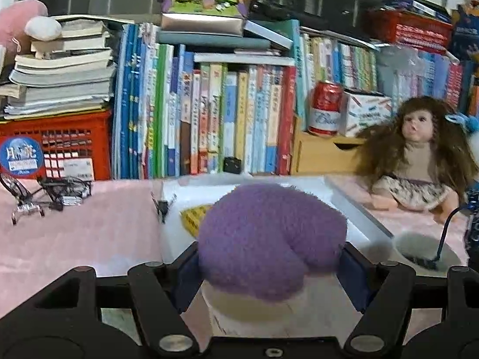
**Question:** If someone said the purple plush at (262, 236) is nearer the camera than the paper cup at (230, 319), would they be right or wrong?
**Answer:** right

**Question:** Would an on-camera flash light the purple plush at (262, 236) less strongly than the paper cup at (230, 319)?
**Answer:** no

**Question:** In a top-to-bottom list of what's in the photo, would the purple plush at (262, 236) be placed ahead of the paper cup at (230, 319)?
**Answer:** yes

